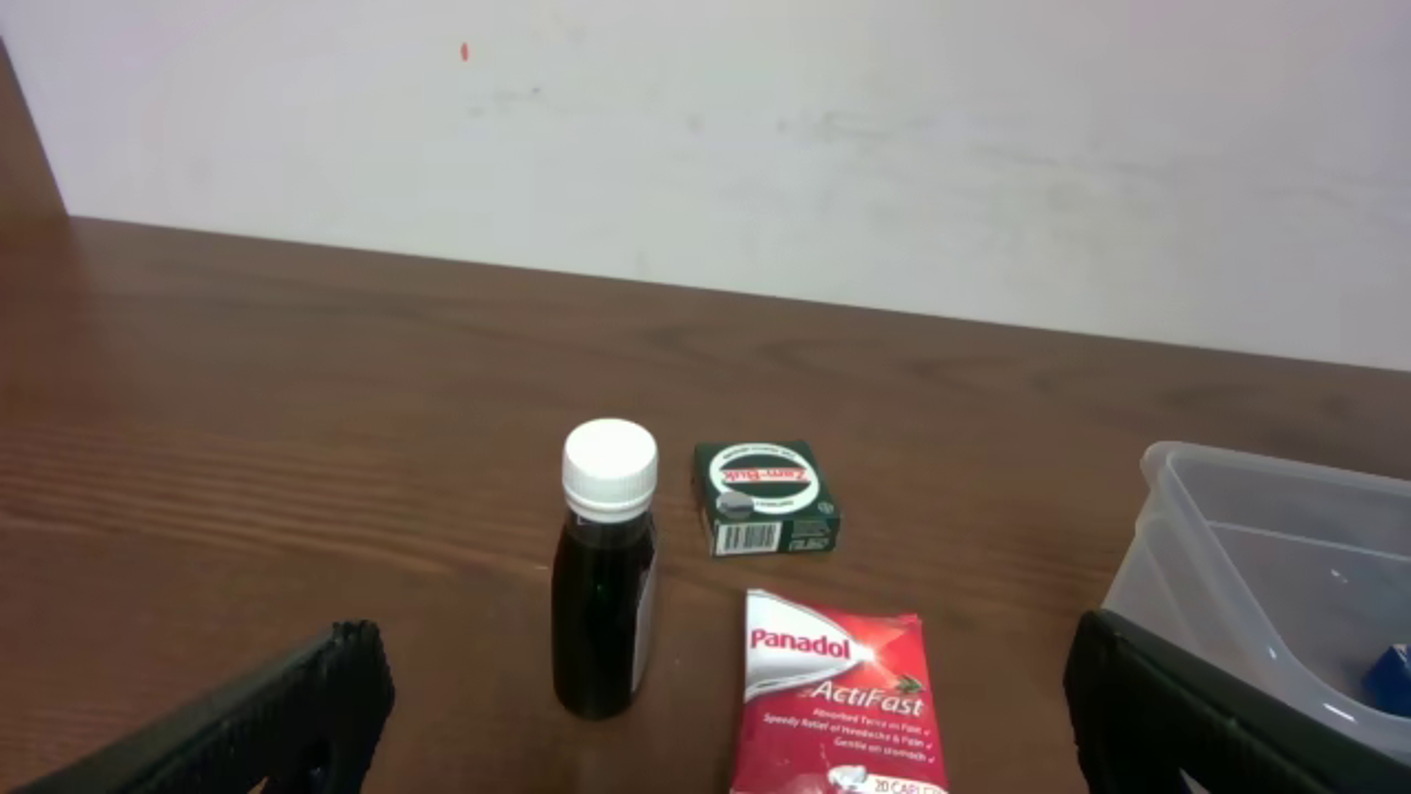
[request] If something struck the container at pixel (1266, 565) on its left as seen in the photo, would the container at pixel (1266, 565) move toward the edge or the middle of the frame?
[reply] the edge
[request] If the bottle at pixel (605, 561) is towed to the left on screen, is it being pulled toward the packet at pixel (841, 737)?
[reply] no
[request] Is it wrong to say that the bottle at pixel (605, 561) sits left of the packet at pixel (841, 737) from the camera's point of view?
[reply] no
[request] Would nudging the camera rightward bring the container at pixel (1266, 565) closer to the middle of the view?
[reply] yes
